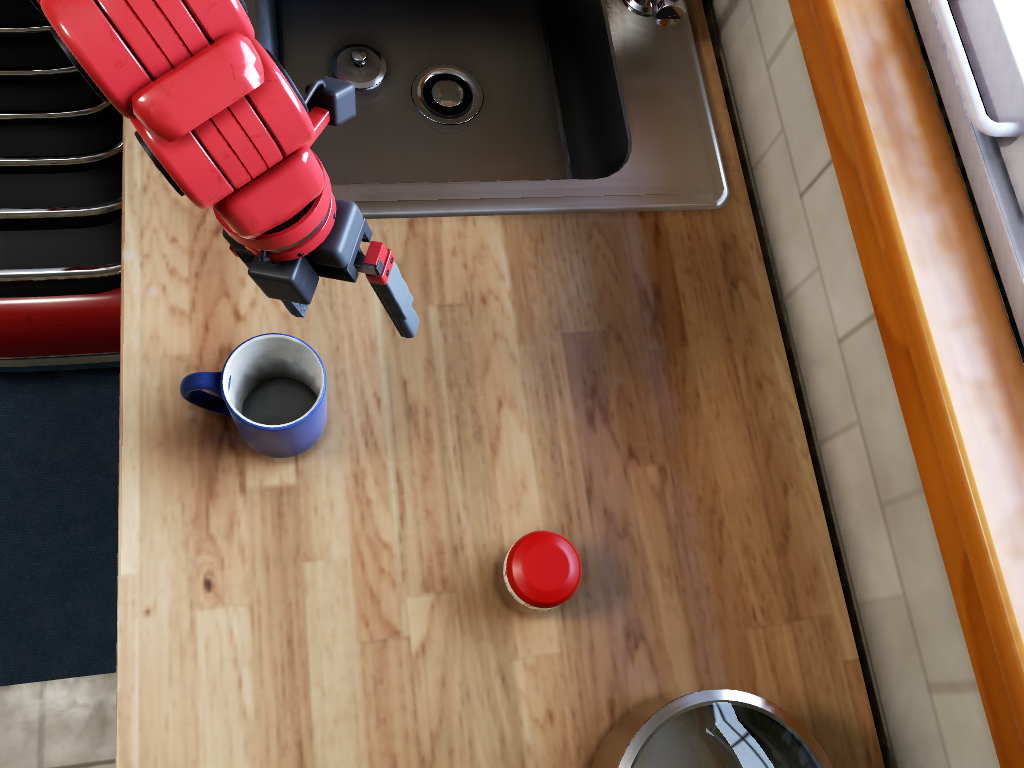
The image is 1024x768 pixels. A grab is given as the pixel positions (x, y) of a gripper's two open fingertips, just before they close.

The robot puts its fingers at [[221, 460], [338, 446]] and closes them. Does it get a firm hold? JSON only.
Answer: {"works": false, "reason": "slips"}

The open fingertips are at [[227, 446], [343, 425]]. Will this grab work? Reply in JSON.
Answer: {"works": false, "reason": "slips"}

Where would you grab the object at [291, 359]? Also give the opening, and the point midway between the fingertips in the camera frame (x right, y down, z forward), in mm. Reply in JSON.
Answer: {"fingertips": [[229, 429], [333, 405]], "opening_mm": 90, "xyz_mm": [-200, 29, 784]}

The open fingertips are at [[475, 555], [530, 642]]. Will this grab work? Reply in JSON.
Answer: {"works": false, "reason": "slips"}

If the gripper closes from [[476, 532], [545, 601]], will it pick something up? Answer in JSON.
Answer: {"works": false, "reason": "finger_hits_object"}

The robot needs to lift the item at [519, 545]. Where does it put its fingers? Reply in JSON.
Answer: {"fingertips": [[509, 531], [566, 615]]}

